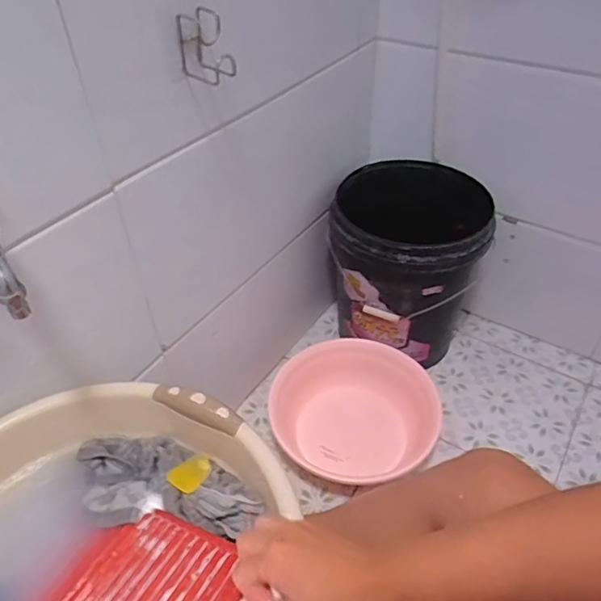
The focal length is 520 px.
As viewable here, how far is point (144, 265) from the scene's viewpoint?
0.748m

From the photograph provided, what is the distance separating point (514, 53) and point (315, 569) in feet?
3.087

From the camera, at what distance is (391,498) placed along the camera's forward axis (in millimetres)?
661

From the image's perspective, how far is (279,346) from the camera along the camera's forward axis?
118.1 centimetres

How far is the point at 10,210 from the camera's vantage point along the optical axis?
0.549 m

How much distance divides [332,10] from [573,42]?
2.149ft

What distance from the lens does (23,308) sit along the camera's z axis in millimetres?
441

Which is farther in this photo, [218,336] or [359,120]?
[359,120]

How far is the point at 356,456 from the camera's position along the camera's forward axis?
1.111 m

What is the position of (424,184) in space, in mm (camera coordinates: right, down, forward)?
(260, -243, 1096)

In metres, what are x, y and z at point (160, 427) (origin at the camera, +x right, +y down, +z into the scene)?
(-0.173, 0.157, 0.644)

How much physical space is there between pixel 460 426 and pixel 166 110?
2.701 ft

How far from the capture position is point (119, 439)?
0.650 meters

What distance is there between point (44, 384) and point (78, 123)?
12.64 inches

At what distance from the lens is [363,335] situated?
44.76 inches

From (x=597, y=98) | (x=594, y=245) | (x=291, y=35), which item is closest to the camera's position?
(x=597, y=98)

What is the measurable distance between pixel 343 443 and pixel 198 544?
2.127 feet

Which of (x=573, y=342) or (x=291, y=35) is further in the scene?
(x=291, y=35)

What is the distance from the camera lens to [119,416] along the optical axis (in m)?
0.639

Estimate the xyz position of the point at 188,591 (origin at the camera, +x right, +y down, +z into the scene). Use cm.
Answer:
(-9.9, 25.8, 46.2)

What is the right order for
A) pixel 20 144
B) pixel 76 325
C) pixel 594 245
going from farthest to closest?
pixel 594 245 > pixel 76 325 > pixel 20 144

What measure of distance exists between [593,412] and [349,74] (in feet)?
2.987

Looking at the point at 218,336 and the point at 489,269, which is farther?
the point at 489,269
